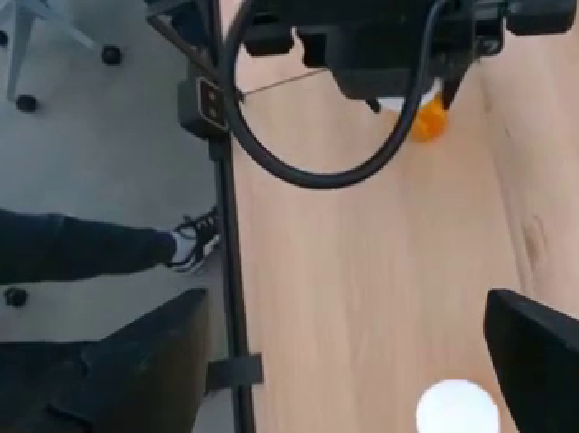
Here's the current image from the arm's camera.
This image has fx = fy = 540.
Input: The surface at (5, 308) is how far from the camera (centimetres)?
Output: Approx. 170.6 cm.
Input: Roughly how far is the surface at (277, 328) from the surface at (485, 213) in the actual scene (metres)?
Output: Approx. 0.178 m.
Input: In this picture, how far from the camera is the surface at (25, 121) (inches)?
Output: Approx. 73.8 in.
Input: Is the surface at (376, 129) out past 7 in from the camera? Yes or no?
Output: Yes.
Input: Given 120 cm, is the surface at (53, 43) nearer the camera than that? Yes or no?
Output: No.
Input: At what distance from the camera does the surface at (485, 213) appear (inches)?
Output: Approx. 14.6 in.
